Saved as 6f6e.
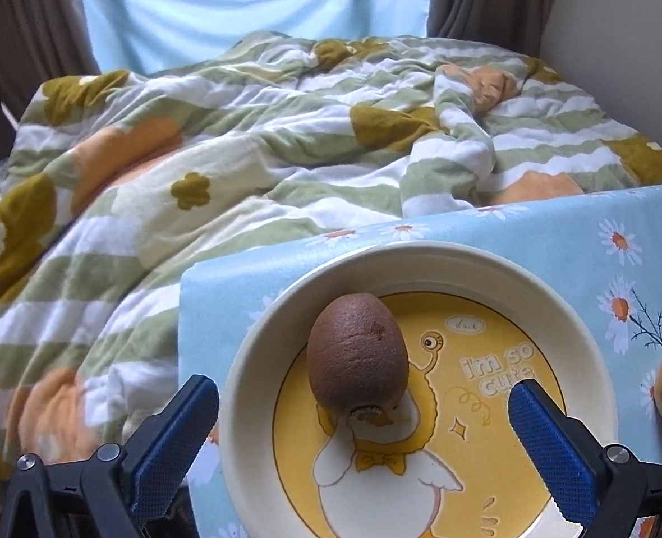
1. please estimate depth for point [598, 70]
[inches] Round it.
About 29 inches.
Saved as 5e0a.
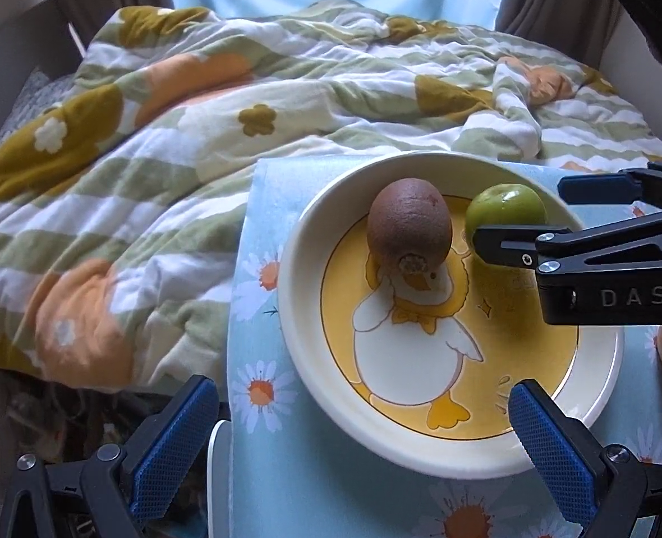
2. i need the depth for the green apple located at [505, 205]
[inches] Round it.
About 7 inches.
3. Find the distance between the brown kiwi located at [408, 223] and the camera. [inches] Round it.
About 7 inches.
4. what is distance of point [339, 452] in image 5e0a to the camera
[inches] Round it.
About 6 inches.
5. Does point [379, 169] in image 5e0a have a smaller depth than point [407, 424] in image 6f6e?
No.
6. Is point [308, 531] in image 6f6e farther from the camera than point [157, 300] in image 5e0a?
No.
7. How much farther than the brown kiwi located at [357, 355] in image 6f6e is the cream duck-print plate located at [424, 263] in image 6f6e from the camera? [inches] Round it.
About 2 inches.
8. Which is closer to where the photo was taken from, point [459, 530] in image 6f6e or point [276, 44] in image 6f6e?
Point [459, 530] in image 6f6e.
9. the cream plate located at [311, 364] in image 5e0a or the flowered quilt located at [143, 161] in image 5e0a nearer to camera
The cream plate.
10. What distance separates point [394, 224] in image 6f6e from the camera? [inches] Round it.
About 10 inches.
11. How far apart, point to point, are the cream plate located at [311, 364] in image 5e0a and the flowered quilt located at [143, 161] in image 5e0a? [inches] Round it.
About 20 inches.
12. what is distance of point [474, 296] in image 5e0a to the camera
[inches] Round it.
About 8 inches.
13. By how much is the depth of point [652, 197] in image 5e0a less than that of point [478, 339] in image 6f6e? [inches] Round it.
3 inches.
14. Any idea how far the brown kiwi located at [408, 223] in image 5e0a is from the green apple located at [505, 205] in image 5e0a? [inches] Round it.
About 2 inches.
